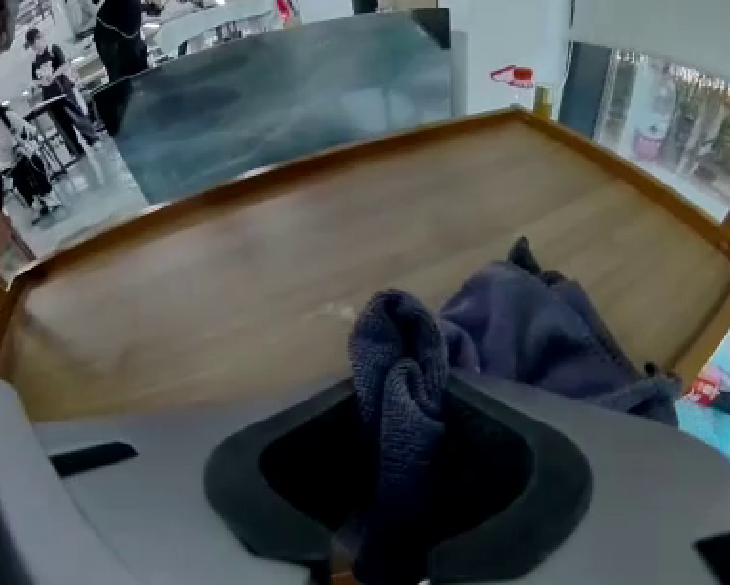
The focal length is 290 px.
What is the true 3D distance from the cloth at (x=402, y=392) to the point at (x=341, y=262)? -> Around 11.7 centimeters.
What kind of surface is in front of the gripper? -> A brown wooden tabletop with raised edges
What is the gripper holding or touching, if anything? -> A dark cloth
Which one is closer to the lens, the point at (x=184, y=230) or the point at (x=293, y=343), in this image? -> The point at (x=293, y=343).
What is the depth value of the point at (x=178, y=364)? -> Around 17.3 centimeters.
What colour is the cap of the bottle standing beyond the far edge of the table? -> Red
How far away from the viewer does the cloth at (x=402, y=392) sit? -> Around 9.1 centimeters.
